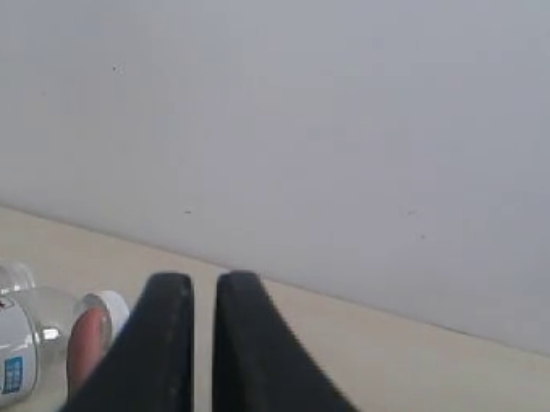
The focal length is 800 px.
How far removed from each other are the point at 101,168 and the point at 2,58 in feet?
0.454

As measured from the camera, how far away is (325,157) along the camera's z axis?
71.2 centimetres

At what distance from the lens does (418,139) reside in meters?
0.695

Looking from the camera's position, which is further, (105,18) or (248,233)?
(248,233)

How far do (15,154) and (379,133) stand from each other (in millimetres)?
346

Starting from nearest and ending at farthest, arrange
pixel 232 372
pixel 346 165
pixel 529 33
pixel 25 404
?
pixel 232 372 < pixel 25 404 < pixel 529 33 < pixel 346 165

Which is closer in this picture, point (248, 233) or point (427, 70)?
point (427, 70)

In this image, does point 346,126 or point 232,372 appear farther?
point 346,126

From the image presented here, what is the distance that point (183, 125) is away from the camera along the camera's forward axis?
0.718 m

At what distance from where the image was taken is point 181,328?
9.9 cm

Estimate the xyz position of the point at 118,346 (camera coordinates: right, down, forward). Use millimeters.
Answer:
(-18, 16, 94)

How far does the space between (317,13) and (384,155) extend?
0.138m

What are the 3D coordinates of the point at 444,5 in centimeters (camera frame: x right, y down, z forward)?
(13.6, -16.2, 64.5)

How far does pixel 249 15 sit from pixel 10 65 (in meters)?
0.233

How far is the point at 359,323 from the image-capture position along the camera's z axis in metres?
0.732

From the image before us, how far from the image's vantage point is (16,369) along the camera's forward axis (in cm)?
50.0

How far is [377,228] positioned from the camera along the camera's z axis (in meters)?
0.734

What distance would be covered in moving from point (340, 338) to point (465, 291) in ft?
0.419

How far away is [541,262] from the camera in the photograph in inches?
28.60

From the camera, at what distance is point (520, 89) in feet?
2.185

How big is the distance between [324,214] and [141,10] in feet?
0.807

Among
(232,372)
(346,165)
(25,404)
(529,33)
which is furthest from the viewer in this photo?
(346,165)

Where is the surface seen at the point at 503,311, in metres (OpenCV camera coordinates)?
(0.201, 0.091, 0.750)
